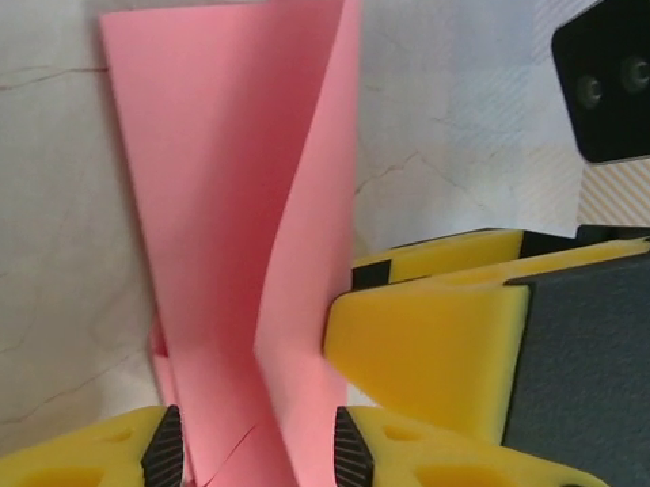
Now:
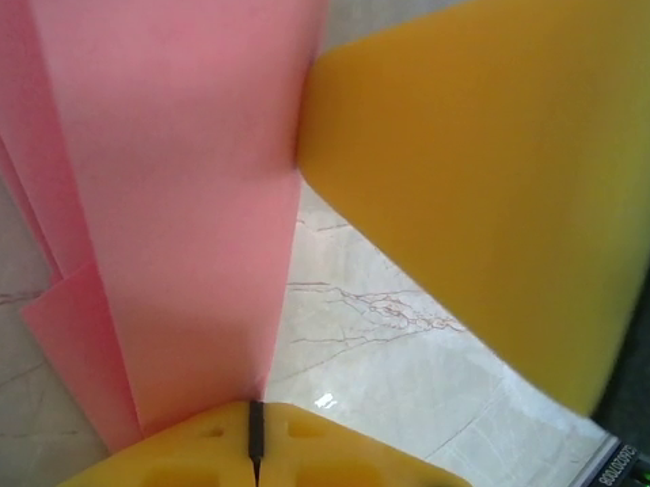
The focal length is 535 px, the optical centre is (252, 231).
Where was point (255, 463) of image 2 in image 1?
on the gripper
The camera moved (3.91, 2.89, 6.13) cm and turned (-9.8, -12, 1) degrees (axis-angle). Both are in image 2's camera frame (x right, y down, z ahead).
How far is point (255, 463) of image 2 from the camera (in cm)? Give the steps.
Same point in image 1: it moves with the camera, so can't triangulate
Estimated depth ≈ 6.8 cm
